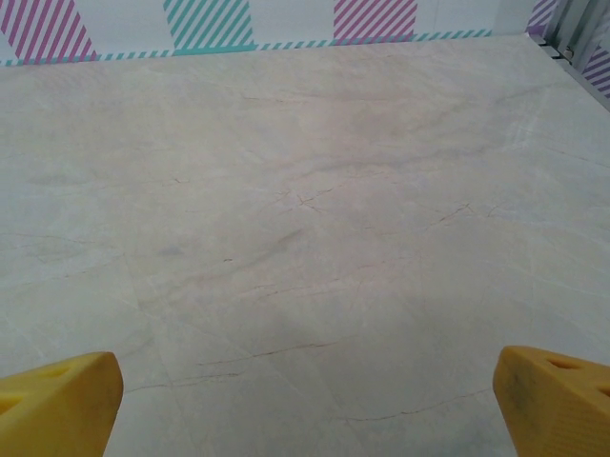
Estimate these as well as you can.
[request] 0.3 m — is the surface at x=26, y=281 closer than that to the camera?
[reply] yes
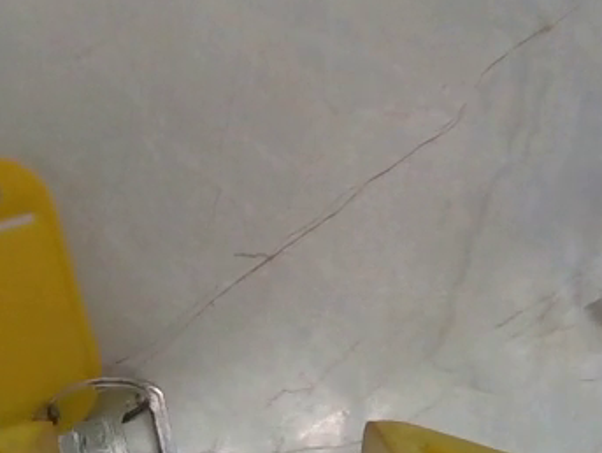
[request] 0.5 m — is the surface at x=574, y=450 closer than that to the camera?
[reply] yes
